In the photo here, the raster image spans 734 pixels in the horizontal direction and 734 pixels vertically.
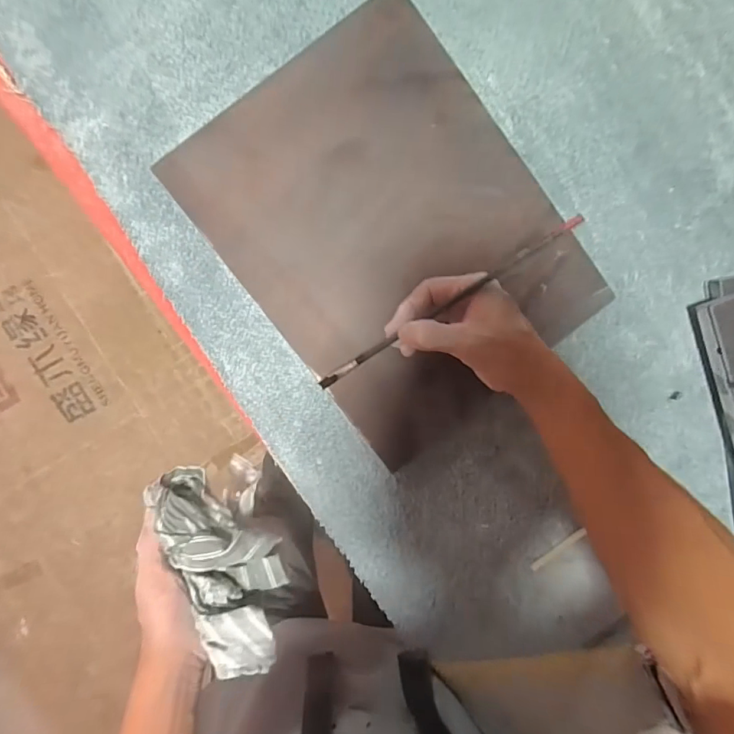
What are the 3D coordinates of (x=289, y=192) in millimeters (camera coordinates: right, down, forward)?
(-73, -164, 412)

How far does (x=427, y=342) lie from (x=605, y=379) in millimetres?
247

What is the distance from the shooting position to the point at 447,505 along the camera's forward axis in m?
0.48

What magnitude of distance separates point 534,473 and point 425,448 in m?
0.12

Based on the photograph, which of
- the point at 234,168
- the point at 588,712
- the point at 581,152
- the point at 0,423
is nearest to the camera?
the point at 234,168

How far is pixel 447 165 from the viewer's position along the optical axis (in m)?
0.43

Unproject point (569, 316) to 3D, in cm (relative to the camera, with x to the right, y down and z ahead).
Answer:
(20.7, -5.3, 45.9)

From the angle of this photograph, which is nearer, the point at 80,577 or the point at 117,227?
the point at 117,227

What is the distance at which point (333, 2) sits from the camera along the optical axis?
42.1cm

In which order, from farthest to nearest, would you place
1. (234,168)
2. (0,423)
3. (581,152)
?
(0,423), (581,152), (234,168)

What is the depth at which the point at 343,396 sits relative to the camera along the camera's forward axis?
1.434 ft

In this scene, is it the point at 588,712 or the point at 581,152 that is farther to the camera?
the point at 588,712

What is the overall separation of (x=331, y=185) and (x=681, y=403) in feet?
1.42

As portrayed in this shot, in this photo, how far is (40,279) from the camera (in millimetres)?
1144

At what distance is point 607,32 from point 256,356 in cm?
48.4

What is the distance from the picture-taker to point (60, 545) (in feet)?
4.00

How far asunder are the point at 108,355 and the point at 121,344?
46 millimetres

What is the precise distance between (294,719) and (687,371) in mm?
546

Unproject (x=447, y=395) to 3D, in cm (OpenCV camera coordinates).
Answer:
(8.1, 2.8, 45.7)

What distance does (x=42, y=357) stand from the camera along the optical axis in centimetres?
117.5

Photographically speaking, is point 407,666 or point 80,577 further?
point 80,577

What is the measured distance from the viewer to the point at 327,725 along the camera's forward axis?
0.45m

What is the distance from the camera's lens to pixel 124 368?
118.5cm
